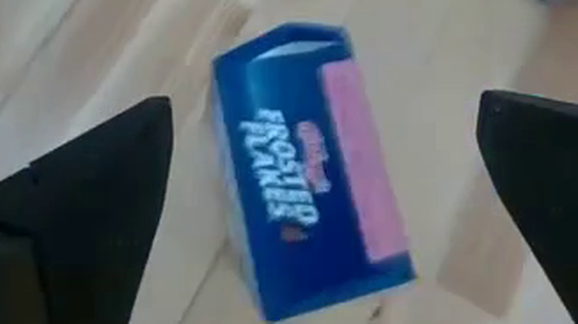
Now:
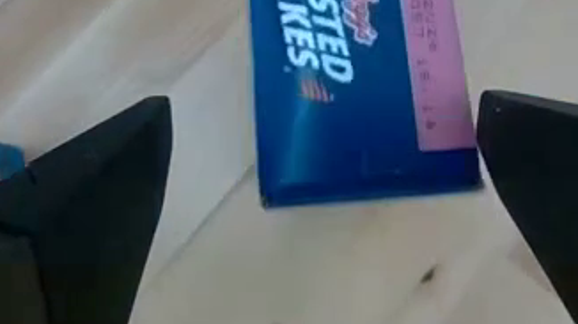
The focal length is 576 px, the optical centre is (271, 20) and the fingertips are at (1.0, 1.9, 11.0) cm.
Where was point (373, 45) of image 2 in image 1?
[329, 191]
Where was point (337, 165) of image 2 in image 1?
[314, 284]
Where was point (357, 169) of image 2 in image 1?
[328, 284]
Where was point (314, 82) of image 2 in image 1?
[292, 227]
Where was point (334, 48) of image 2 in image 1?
[302, 198]
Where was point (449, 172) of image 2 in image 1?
[390, 273]
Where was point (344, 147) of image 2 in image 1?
[318, 270]
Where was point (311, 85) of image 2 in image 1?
[290, 230]
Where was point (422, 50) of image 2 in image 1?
[362, 188]
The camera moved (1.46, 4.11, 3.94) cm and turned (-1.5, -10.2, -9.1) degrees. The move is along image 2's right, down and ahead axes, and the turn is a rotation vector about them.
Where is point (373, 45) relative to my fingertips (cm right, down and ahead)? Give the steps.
Match in image 1: (329, 191)
Lens distortion: small
Corrected for the turn = (329, 191) rotated by (1.5, 10.2, 9.1) degrees = (407, 195)
Disparity in y = 195 - 45 = 150 px
Pixels from centre = 195 - 20 = 175 px
Depth = (focal length * move down - pixels from centre * move ahead) / disparity = (576 * 4.11 - 175 * 3.94) / 150 = (2367.36 - 689.5) / 150 = 1677.86 / 150 = 11.2 cm
Right of the camera = (x - centre x) * depth / focal length = (373 - 271) * 11.2 / 576 = 2.0 cm
Down from the camera = (y - centre y) * depth / focal length = (45 - 20) * 11.2 / 576 = 0.5 cm
Offset = (right, down, depth) - fingertips = (2.0, 0.5, 11.2) - (1.0, 1.9, 11.0) = (1.0, -1.4, 0.2) cm
Is that point where the fingertips would close? maybe
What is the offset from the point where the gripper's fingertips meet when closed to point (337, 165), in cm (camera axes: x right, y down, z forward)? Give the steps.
Match in image 1: (314, 284)
Lens distortion: small
Corrected for the turn = (314, 284) rotated by (1.5, 10.2, 9.1) degrees = (376, 283)
Disparity in y = 283 - 165 = 118 px
Pixels from centre = 283 - 20 = 263 px
Depth = (focal length * move down - pixels from centre * move ahead) / disparity = (576 * 4.11 - 263 * 3.94) / 118 = (2367.36 - 1036.22) / 118 = 1331.14 / 118 = 11.3 cm
Right of the camera = (x - centre x) * depth / focal length = (337 - 271) * 11.3 / 576 = 1.3 cm
Down from the camera = (y - centre y) * depth / focal length = (165 - 20) * 11.3 / 576 = 2.8 cm
Offset = (right, down, depth) - fingertips = (1.3, 2.8, 11.3) - (1.0, 1.9, 11.0) = (0.3, 0.9, 0.3) cm
Is that point where the fingertips would close? maybe
